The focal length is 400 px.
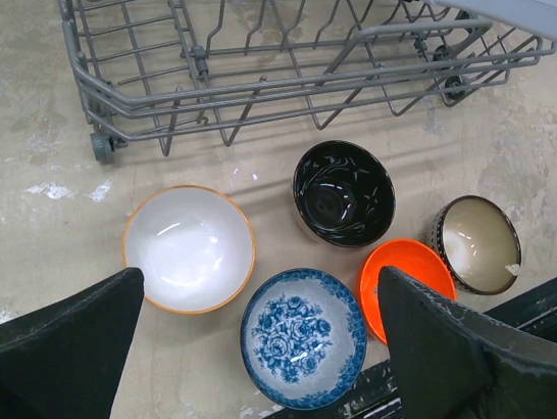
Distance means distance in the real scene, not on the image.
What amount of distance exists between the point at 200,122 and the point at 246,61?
0.114 meters

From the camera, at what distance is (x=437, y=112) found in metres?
0.553

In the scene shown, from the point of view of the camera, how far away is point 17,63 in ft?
1.272

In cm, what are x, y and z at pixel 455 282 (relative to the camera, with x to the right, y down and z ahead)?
(19.0, 7.8, 42.3)

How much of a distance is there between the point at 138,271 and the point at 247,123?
225 millimetres

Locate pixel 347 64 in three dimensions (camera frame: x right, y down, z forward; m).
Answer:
(0.091, -0.191, 0.522)

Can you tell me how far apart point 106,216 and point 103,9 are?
0.234m

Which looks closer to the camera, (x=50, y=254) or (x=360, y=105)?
(x=50, y=254)

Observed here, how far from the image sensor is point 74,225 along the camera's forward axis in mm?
365

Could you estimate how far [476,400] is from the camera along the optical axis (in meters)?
0.076

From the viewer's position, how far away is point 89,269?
0.359m

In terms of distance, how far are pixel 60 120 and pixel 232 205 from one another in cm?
19.2

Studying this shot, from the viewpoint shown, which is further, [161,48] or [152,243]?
[161,48]

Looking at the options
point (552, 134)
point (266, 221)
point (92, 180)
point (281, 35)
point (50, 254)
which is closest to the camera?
point (50, 254)

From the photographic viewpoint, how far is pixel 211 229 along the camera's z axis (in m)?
0.382

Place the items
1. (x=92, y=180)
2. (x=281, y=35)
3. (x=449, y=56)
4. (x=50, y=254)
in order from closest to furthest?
(x=50, y=254)
(x=92, y=180)
(x=281, y=35)
(x=449, y=56)

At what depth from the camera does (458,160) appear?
0.542 metres

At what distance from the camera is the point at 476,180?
543 millimetres

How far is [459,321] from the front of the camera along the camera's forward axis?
0.296ft

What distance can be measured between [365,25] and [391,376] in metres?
0.455

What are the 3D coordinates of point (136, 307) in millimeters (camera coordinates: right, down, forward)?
(-51, 35, 142)

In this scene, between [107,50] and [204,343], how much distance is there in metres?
0.319

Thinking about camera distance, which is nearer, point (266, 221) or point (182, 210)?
point (182, 210)
